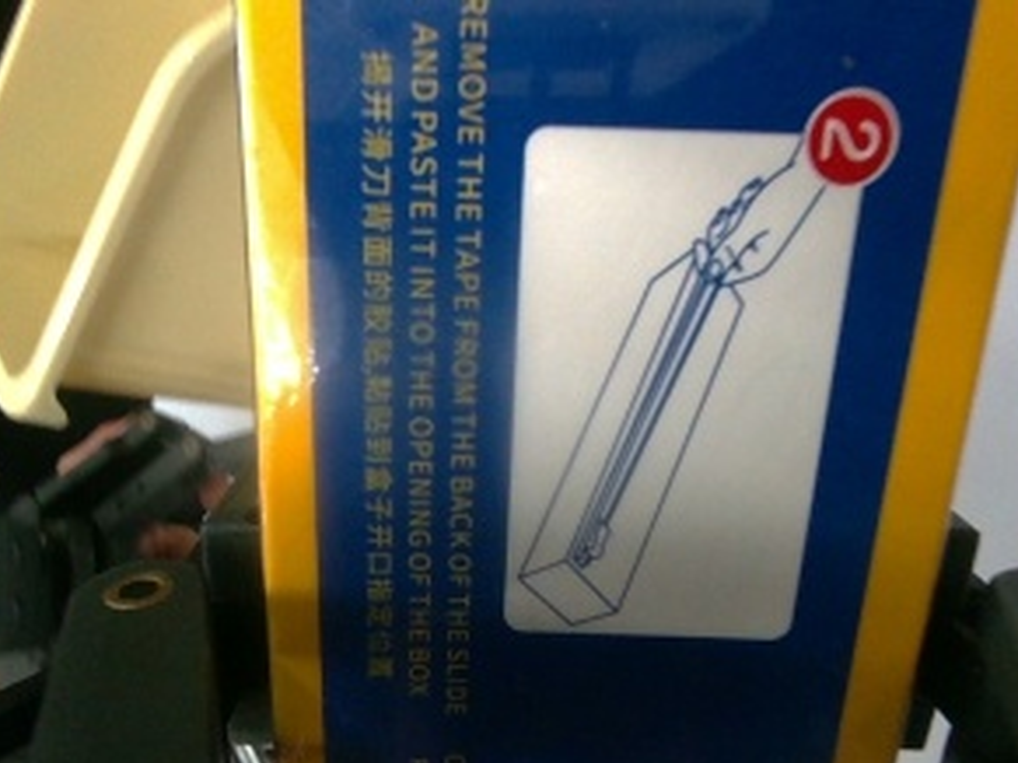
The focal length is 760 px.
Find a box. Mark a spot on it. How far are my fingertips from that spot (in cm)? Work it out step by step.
Where the fingertips would meet: at (534, 463), depth ≈ 11.2 cm
Box: at (631, 215), depth ≈ 6.3 cm
Forward = object depth - fingertip depth = 6.3 - 11.2 = -4.9 cm
Right of the fingertips ≈ 0.4 cm
Down from the fingertips ≈ -2.3 cm
Distance = sqrt(forward^2 + right^2 + down^2) = sqrt((-4.9)^2 + 0.4^2 + (-2.3)^2) = 5.4 cm
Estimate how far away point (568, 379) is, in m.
0.066
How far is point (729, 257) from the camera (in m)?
0.063
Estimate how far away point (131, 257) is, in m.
0.270
